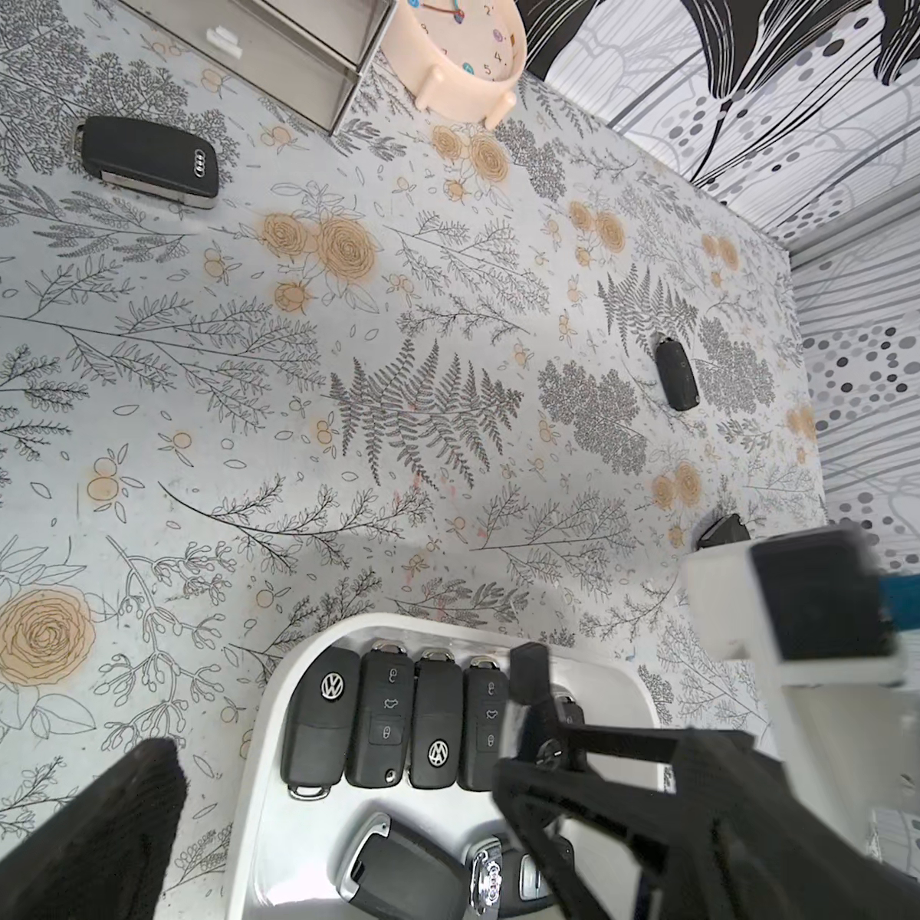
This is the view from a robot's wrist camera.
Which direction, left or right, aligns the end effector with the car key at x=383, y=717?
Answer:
Left, that's it.
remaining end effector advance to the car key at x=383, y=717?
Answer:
12.9cm.
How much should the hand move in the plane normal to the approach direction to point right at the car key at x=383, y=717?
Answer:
Move 2.0cm left and 15.3cm down.
